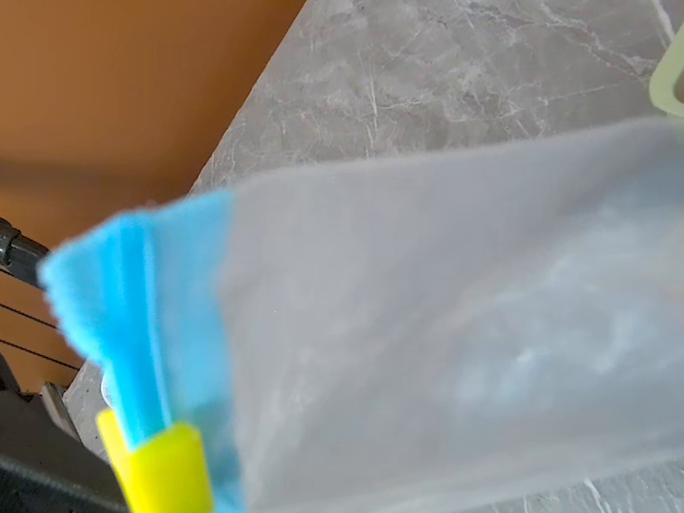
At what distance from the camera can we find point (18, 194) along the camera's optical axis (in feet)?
1.744

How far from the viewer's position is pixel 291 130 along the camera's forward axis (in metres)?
0.565

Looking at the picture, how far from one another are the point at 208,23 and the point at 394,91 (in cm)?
24.5

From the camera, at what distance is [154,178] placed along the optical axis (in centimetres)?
63.3

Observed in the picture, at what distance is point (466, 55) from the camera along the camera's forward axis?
48.6 centimetres

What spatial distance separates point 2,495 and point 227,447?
98 millimetres

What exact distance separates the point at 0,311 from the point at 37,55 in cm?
26.5

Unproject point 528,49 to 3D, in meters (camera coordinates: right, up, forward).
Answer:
(0.130, 0.143, 0.457)

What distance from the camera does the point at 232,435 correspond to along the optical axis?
67 mm

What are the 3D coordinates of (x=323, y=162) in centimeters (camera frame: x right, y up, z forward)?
(-2.2, 8.1, 52.5)

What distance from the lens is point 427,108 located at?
485mm

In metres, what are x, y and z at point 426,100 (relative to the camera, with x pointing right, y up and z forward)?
(0.063, 0.120, 0.488)

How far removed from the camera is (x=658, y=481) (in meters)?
0.314

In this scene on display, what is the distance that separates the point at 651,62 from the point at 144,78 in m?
0.448

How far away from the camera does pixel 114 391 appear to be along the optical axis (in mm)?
53

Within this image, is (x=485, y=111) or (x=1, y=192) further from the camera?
(x=1, y=192)

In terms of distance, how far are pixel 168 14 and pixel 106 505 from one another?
1.853ft

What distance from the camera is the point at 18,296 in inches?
22.37

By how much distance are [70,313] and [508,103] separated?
434mm
